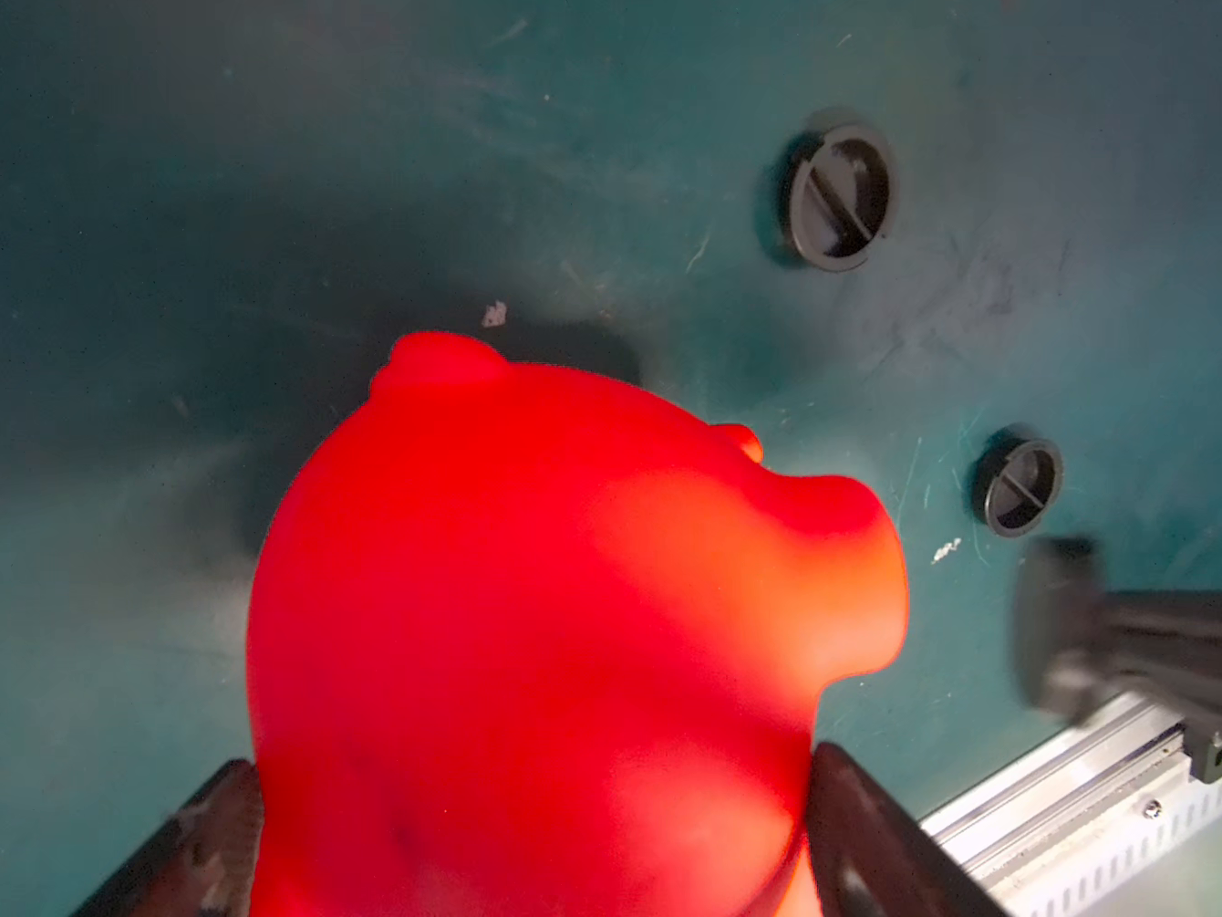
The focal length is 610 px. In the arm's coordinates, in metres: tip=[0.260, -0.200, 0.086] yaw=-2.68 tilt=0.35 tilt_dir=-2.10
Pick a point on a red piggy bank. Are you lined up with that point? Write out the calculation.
Red piggy bank: at (564, 614)
Where the gripper would land: (528, 734)
Offset right in the image ≈ 0.003 m
Offset up in the image ≈ 0.025 m
Image right, in the arm's axes = (cos(yaw), sin(yaw)) = (cos(-2.68), sin(-2.68)) = (-0.895, -0.445)
Image up, in the arm's axes = (-sin(yaw), cos(yaw)) = (0.445, -0.895)
Move = offset right × image right + offset up × image up = 0.003 × (-0.895, -0.445) + 0.025 × (0.445, -0.895) = (0.008, -0.024) m
Target = tip + move = (0.260, -0.200) + (0.008, -0.024) = (0.268, -0.224) m
Distance to move = √(0.008² + (-0.024)²) = 0.025 m
Lined up (within 0.02 m)? 0.025 ≥ 0.02, so no
